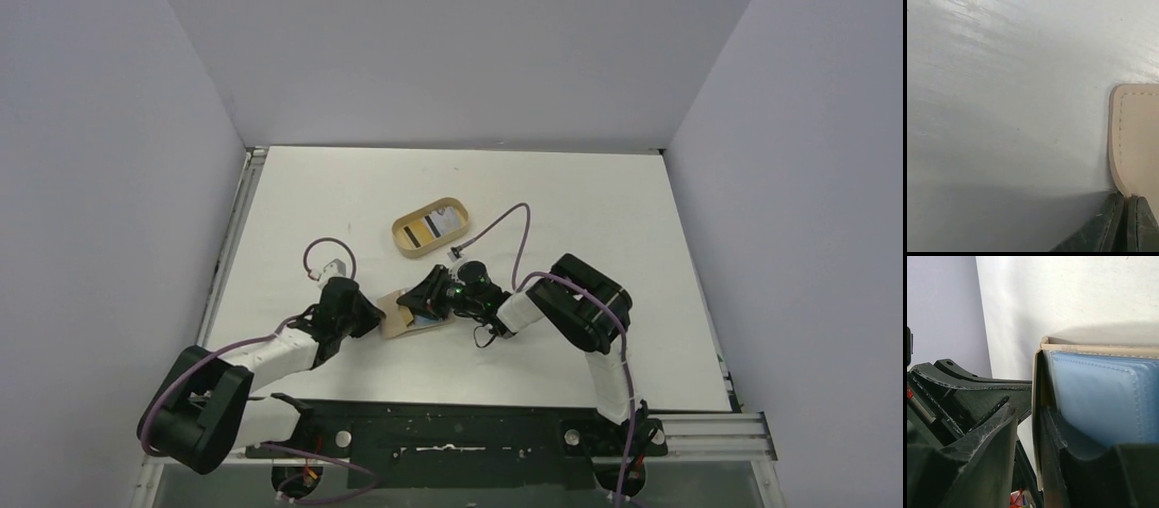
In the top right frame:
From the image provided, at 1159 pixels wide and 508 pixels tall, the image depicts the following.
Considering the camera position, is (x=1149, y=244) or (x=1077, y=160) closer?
(x=1149, y=244)

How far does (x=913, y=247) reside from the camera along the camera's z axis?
12.9cm

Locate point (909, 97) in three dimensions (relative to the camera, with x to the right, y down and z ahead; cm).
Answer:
(-3.2, -0.7, 12.2)

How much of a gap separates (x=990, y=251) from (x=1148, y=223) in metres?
0.056

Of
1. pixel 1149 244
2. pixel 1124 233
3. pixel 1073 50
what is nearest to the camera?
pixel 1149 244

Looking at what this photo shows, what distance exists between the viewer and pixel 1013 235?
0.138 metres

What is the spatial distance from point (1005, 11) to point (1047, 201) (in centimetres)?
6.1

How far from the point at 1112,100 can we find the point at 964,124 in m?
0.049

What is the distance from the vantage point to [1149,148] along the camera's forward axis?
0.144m

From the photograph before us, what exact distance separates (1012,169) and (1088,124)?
0.030 metres

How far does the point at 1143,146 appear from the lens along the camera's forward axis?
14.4 cm

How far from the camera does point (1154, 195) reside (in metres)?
0.146

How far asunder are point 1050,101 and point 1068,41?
2.0 centimetres

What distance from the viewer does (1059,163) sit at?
13.9 centimetres

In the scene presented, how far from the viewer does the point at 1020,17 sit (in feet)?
0.416

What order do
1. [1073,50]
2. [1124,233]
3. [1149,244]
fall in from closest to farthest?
[1149,244] → [1124,233] → [1073,50]

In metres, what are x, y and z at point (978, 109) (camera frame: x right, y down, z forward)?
(-0.015, -0.005, 0.128)

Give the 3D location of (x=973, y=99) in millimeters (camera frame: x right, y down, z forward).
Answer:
(-16, -8, 127)

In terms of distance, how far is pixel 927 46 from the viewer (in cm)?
12.1

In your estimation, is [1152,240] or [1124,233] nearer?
[1152,240]

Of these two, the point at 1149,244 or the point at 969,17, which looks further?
the point at 969,17

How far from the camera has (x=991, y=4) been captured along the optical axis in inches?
4.87

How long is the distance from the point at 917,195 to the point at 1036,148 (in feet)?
0.121
